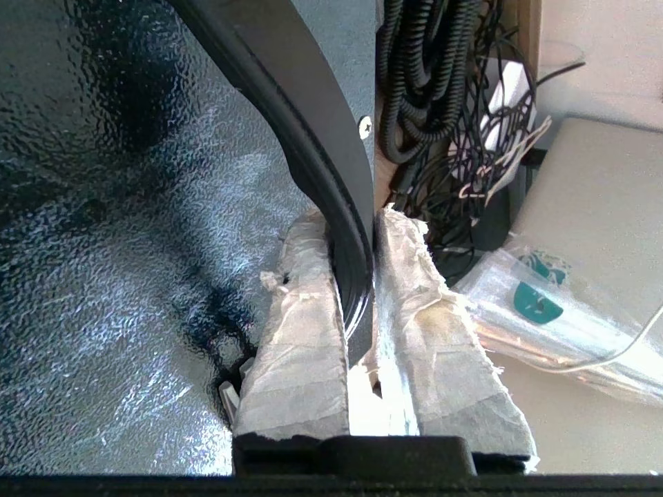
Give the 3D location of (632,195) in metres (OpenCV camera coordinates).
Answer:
(0.607, -0.106, 0.911)

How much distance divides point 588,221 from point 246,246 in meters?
0.866

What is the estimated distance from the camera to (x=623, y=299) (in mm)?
856

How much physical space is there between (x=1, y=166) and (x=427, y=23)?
51.5 cm

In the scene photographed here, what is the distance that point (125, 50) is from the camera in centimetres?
18.2

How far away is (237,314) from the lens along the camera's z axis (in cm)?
30.3

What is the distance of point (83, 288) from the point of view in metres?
0.203

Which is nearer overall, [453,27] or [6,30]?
[6,30]

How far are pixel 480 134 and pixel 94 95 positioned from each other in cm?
74.8

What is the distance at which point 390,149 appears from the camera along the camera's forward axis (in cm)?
67.0

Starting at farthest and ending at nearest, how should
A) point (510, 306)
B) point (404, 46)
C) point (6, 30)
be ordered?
1. point (510, 306)
2. point (404, 46)
3. point (6, 30)

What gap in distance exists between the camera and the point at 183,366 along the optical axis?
0.275 m

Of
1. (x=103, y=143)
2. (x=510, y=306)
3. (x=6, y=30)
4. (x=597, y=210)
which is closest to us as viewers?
(x=6, y=30)

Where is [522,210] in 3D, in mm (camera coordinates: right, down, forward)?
(423, -85, 1001)

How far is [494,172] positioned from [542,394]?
0.428m

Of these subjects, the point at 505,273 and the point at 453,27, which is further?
the point at 505,273

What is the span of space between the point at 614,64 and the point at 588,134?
0.545 feet

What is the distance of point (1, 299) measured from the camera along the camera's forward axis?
0.175 meters

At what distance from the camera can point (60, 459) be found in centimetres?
22.1

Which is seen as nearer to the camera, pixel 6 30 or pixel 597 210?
pixel 6 30

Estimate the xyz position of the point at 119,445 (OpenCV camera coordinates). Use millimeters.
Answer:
(-121, 113, 252)

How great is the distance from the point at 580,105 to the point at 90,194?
1.044 metres

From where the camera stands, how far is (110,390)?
234 millimetres
